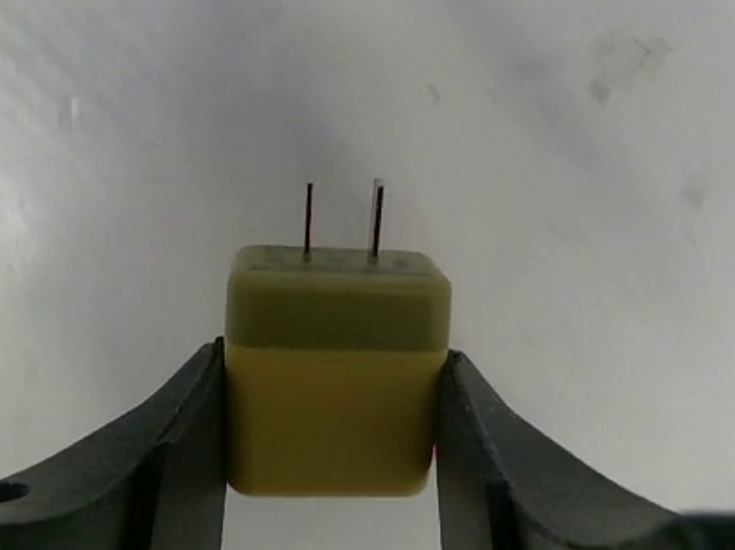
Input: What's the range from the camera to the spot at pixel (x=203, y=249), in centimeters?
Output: 19.0 centimeters
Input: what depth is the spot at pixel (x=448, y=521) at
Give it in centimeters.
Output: 12.4 centimeters
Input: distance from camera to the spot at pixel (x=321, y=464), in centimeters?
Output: 13.5 centimeters
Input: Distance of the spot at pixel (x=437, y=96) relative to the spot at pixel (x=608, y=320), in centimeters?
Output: 9.6 centimeters
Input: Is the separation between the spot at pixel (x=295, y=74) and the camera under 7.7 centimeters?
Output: no
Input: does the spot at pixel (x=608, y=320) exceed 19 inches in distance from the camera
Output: no
